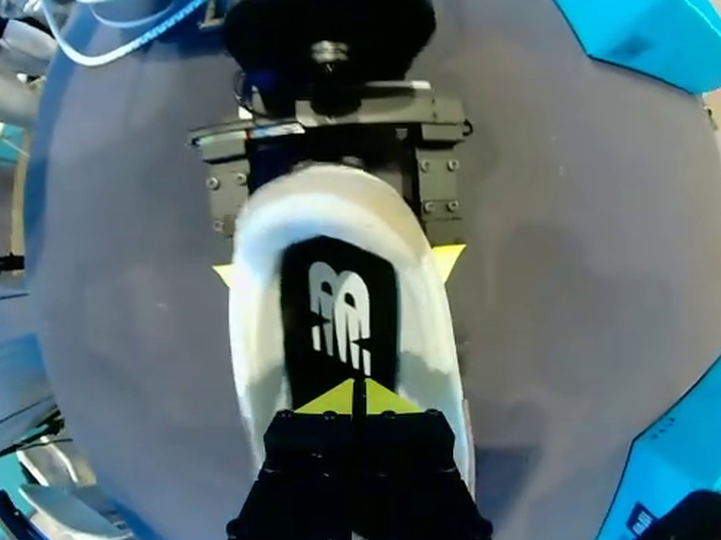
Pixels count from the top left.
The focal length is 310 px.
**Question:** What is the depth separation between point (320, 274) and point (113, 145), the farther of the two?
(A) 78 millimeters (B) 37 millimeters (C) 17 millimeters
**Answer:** B

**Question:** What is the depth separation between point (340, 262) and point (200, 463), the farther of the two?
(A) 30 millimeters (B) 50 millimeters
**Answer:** B

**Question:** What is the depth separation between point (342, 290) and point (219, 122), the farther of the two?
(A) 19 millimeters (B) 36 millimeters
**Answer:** B

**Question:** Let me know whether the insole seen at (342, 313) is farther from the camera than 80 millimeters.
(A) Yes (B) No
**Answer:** A

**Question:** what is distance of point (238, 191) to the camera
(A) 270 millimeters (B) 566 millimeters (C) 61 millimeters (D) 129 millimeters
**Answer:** D

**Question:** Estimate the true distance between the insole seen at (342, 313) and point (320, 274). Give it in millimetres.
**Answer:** 22 millimeters.

